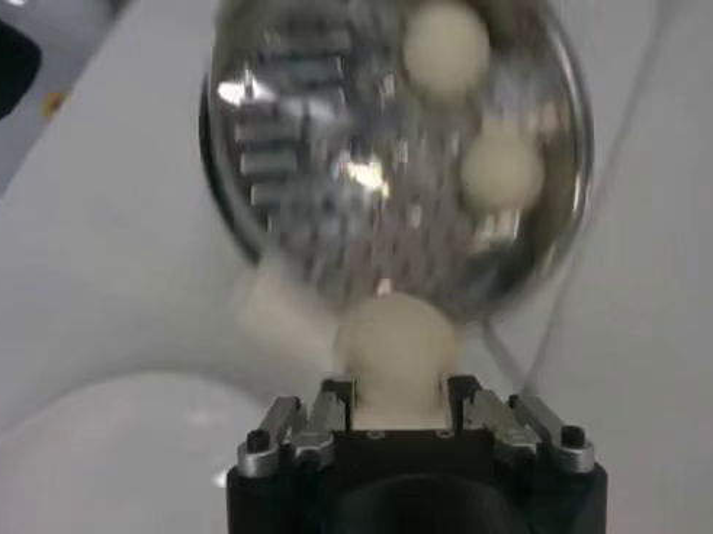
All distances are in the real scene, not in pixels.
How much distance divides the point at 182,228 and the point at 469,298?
287 mm

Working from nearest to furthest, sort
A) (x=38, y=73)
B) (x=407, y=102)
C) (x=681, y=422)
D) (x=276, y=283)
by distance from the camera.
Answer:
1. (x=276, y=283)
2. (x=407, y=102)
3. (x=681, y=422)
4. (x=38, y=73)

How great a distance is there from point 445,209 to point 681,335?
417mm

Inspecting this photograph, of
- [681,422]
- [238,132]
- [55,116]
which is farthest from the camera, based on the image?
[681,422]

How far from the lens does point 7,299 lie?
16.88 inches

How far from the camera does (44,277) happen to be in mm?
439

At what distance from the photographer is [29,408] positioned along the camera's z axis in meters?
0.427

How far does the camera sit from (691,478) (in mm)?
540

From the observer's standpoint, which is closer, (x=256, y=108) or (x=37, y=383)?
(x=256, y=108)

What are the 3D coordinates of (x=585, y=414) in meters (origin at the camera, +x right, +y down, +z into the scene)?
(0.297, 0.191, 0.600)

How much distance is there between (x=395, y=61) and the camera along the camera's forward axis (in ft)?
1.307

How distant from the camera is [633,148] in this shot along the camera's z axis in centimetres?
64.6

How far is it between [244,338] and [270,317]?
20.1 cm

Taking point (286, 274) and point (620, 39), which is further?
point (620, 39)

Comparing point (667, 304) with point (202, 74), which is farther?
point (667, 304)

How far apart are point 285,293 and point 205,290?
0.679 feet

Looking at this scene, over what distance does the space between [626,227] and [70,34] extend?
3.309 feet

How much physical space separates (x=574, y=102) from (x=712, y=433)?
17.60 inches

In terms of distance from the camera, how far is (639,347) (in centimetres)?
61.6

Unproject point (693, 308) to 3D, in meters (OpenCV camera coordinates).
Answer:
(0.436, 0.053, 0.595)

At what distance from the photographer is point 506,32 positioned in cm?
39.6

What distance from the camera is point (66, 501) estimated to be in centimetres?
42.7

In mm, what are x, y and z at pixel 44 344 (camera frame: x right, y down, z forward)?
(-279, 69, 435)
